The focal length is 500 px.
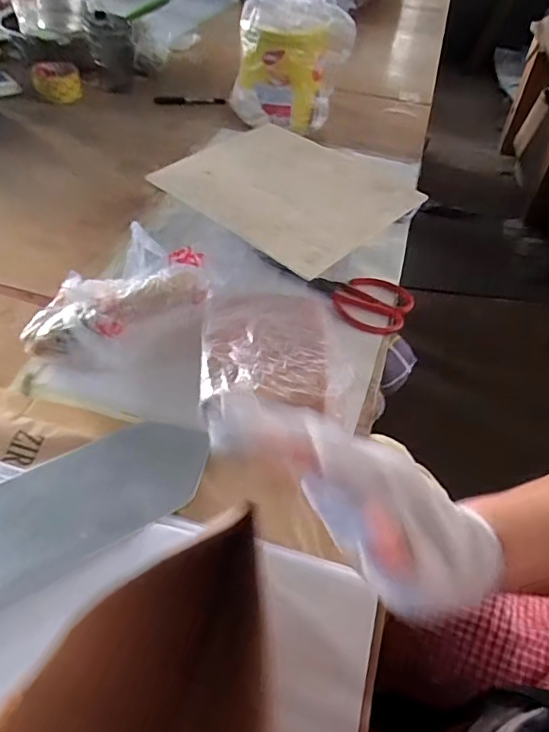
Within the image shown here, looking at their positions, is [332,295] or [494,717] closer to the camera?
[494,717]

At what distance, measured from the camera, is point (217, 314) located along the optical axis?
51.5cm

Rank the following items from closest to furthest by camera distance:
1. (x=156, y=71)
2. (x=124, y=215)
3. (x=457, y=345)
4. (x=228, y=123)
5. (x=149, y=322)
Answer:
(x=149, y=322), (x=124, y=215), (x=228, y=123), (x=156, y=71), (x=457, y=345)

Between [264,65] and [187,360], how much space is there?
0.621m

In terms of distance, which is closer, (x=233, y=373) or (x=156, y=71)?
(x=233, y=373)

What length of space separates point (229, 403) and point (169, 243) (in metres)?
0.330

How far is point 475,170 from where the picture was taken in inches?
98.97

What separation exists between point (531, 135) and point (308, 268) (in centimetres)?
198.5

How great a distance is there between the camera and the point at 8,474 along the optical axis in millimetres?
427

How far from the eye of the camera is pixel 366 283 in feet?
2.121

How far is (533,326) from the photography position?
150.0 centimetres

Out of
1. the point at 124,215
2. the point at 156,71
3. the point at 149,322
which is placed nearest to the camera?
the point at 149,322

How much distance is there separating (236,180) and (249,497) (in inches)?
16.58

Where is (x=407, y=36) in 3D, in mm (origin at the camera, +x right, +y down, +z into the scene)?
(393, -969, 1484)

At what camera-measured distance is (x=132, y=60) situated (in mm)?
1075

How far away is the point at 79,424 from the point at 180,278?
0.589ft

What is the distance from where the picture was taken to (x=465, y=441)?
1.715m

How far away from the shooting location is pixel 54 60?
41.38 inches

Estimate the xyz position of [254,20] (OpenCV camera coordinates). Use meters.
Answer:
(-0.034, -0.584, 0.852)

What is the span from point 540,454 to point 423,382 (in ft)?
1.533

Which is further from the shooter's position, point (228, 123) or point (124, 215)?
point (228, 123)

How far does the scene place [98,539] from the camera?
394 mm

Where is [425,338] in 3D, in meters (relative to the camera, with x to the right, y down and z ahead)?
(0.481, -0.086, 1.605)
